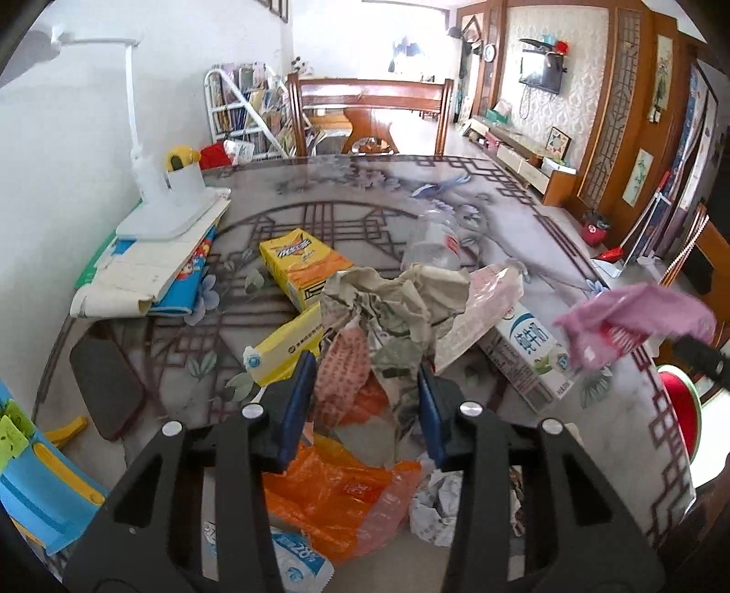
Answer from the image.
dist the patterned table at pixel (365,201) to the white desk lamp at pixel (164,201)?
a) 160 mm
b) 773 mm
c) 352 mm

c

Is the crumpled white paper at pixel (434,507) in excess of 200 mm from the lens?
a) No
b) Yes

a

Find the depth of the patterned table at pixel (365,201).
a) 987 mm
b) 214 mm
c) 459 mm

c

Who is nearer to the camera, the white desk lamp at pixel (164,201) or the milk carton at pixel (529,356)?
a) the milk carton
b) the white desk lamp

a

